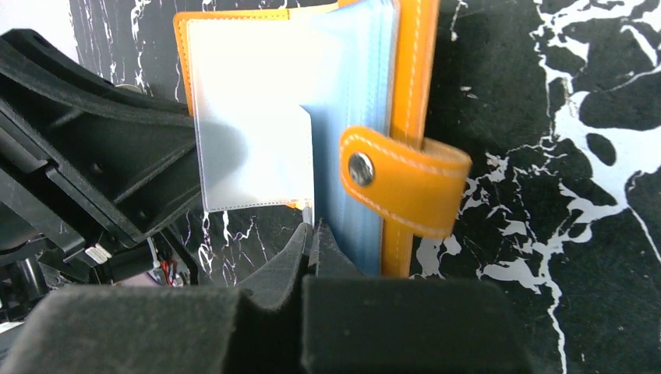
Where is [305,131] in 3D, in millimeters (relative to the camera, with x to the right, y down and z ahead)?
(-11, -25, 144)

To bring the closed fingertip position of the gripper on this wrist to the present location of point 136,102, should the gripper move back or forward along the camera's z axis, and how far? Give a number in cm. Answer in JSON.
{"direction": "forward", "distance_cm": 2.0}

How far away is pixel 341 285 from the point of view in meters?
0.034

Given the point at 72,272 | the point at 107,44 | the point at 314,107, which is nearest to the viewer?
the point at 314,107

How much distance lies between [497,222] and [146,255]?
0.398 metres

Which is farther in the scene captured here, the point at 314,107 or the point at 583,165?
the point at 314,107

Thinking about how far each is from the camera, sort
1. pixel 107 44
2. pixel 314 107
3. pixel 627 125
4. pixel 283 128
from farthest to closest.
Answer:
pixel 107 44
pixel 283 128
pixel 314 107
pixel 627 125

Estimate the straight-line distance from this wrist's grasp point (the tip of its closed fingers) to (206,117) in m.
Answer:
0.081

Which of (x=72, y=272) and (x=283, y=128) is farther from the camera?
(x=72, y=272)

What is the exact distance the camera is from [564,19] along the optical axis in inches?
3.58

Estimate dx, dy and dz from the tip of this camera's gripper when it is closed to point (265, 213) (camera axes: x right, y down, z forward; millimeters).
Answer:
(-36, -2, 78)

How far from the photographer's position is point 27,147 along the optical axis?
13.6cm

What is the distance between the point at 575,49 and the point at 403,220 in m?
0.066

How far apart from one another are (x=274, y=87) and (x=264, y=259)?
0.130 meters

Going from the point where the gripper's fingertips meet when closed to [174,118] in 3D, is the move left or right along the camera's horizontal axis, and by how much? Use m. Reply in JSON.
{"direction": "left", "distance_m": 0.068}

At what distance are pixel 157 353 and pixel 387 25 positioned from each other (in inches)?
3.52

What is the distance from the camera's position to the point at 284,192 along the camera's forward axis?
0.173m

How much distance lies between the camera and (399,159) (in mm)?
89

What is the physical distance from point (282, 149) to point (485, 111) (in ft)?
0.315

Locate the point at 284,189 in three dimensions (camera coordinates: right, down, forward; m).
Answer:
(-0.024, 0.000, 0.173)

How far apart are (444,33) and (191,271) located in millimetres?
342

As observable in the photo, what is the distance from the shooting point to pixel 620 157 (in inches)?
3.56

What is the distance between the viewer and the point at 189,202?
6.91 inches

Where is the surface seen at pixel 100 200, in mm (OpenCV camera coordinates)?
(-104, 5, 151)

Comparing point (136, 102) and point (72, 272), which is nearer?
point (136, 102)

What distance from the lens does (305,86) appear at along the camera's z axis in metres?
0.147

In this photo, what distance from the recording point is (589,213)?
9.8 cm
